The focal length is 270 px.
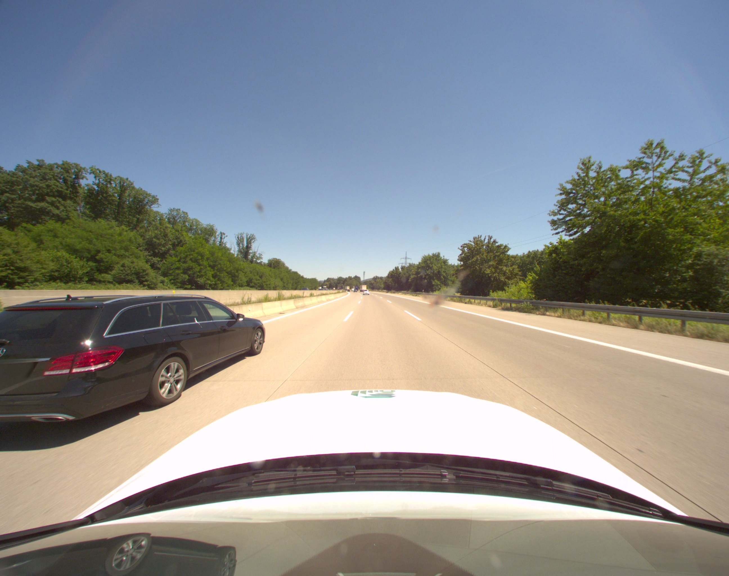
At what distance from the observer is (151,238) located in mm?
44422

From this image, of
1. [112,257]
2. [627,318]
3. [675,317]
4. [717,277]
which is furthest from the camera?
[112,257]

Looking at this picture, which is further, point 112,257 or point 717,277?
point 112,257

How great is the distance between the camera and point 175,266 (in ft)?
146

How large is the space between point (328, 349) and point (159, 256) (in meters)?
51.5

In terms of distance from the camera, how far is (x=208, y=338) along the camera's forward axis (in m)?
4.77

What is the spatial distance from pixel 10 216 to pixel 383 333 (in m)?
96.8

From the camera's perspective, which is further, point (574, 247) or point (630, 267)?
point (574, 247)

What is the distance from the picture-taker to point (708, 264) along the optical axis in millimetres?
11558

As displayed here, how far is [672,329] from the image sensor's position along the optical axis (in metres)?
8.81

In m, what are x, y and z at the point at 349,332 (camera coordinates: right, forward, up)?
(-0.72, 9.85, -1.64)

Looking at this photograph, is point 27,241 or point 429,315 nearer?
point 429,315

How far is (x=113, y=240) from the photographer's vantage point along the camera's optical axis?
1570 inches

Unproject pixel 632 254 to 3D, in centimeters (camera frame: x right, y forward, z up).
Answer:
(1399, 1453, 166)

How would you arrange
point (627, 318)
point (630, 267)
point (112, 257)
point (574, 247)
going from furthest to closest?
point (112, 257), point (574, 247), point (630, 267), point (627, 318)

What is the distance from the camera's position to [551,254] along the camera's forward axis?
20.9 m

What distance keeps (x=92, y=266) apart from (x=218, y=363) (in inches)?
1972

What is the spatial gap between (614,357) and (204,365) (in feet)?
26.3

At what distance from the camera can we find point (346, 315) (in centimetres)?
1608

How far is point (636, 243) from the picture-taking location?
14.1m

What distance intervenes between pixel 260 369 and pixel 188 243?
52.0 m

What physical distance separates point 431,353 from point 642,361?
410cm

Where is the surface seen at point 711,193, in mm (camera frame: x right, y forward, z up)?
(16281, 12994, 4350)
